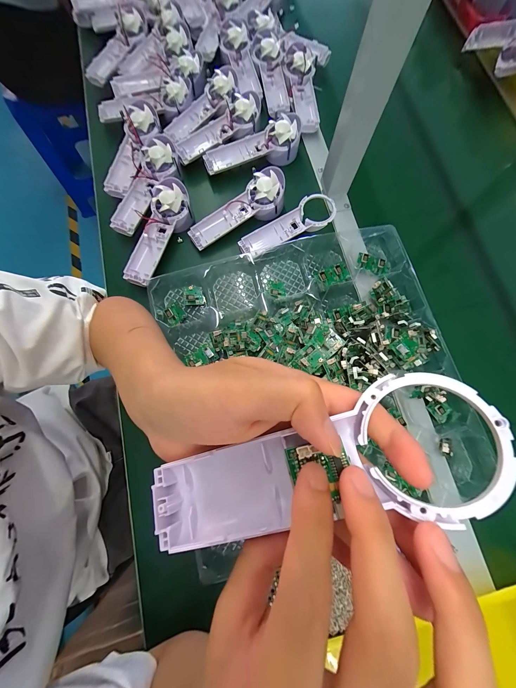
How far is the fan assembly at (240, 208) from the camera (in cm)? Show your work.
Edges: (200, 251), (284, 177)
Real size ≈ 19.2 cm
Apparent size = √((284 - 200)² + (251 - 177)²) = 112 px
Focal length ≈ 250 px
Depth = focal length · real size / apparent size = 250 · 19.2 / 112 = 42.9 cm
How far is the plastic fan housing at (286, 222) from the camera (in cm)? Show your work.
Edges: (244, 254), (330, 198)
Real size ≈ 17.5 cm
Apparent size = √((330 - 244)² + (254 - 198)²) = 103 px
Depth = focal length · real size / apparent size = 250 · 17.5 / 103 = 42.5 cm
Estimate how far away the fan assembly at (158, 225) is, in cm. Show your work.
Edges: (179, 180), (142, 287)
Real size ≈ 17.9 cm
Apparent size = √((179 - 142)² + (287 - 180)²) = 113 px
Depth = focal length · real size / apparent size = 250 · 17.9 / 113 = 39.6 cm
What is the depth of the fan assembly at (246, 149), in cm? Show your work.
Edges: (207, 173), (301, 126)
Real size ≈ 18.7 cm
Apparent size = √((301 - 207)² + (173 - 126)²) = 105 px
Depth = focal length · real size / apparent size = 250 · 18.7 / 105 = 44.5 cm
